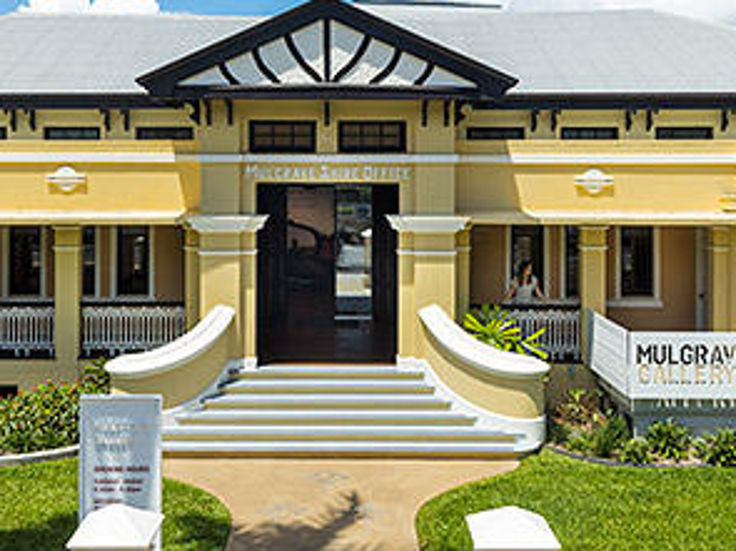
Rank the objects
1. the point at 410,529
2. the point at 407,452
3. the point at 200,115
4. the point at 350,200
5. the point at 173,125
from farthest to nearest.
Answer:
the point at 350,200, the point at 173,125, the point at 200,115, the point at 407,452, the point at 410,529

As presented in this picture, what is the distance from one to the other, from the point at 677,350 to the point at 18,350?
41.1 feet

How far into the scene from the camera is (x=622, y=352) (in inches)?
638

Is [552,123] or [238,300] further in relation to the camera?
[552,123]

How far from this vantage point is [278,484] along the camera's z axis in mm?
14143

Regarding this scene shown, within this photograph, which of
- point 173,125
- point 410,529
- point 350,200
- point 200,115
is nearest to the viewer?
point 410,529

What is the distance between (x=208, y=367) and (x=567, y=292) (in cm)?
885

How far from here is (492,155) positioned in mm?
19914

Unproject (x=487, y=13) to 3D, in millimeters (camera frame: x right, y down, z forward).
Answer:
(3443, -7610, 28448)

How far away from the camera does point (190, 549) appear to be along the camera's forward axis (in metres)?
11.5

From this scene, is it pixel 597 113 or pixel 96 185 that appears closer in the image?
pixel 96 185

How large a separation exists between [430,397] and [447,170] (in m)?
4.48

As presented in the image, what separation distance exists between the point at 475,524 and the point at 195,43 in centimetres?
2075

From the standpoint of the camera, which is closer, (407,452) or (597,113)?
(407,452)

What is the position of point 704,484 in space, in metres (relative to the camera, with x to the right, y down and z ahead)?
(4.77, 2.99, 13.84)

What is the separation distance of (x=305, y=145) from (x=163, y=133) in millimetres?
4870

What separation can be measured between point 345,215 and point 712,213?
21.6 meters

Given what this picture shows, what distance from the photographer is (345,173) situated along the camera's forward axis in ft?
60.8

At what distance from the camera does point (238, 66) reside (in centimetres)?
1821

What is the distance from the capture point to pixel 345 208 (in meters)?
39.9

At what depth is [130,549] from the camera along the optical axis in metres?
6.78

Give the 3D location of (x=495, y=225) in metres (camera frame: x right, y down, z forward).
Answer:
(2.74, -1.08, 21.17)

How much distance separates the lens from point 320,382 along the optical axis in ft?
56.6
